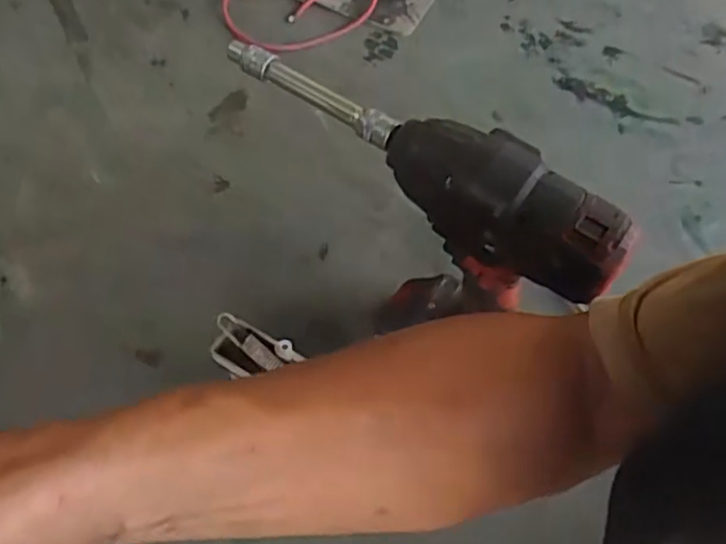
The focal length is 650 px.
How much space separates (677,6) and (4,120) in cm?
90.8

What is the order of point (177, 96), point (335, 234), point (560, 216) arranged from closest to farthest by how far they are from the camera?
point (560, 216)
point (335, 234)
point (177, 96)

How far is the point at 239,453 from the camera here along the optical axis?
0.23 meters

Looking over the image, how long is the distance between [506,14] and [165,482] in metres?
0.86

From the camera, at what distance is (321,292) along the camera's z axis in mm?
657

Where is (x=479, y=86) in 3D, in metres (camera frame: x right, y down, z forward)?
(0.146, -0.234, 0.819)

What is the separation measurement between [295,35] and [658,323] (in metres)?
0.74

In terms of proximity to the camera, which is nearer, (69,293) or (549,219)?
(549,219)

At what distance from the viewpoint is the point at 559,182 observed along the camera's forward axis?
1.303 ft

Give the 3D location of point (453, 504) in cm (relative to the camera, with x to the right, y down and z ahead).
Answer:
(3.7, 9.6, 27.7)

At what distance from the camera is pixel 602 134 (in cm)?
79.7

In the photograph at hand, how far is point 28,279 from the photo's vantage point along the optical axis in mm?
615

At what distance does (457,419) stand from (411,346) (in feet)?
0.11

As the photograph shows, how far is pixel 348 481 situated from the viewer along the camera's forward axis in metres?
0.25

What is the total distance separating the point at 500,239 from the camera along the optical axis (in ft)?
1.32

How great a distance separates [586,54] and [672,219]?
27.5 centimetres

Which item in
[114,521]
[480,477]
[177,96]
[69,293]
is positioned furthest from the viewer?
[177,96]

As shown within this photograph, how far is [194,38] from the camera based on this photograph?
82.7cm

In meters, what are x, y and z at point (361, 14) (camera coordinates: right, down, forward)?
(-0.002, -0.355, 0.883)

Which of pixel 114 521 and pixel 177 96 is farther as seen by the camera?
pixel 177 96

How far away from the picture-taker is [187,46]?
32.47 inches

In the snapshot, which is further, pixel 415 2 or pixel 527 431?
pixel 415 2

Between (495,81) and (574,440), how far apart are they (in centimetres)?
62.5
